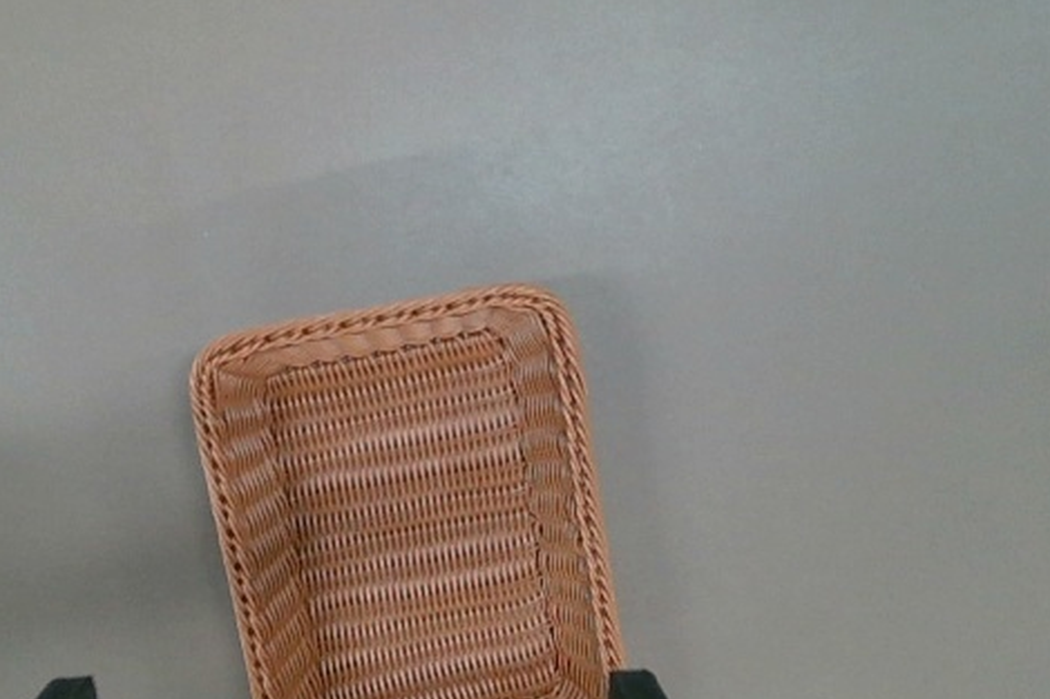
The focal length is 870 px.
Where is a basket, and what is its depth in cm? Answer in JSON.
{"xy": [398, 465], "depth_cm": 60.4}
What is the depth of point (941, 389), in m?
0.594
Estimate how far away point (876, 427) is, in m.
0.598
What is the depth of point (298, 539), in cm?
61.3
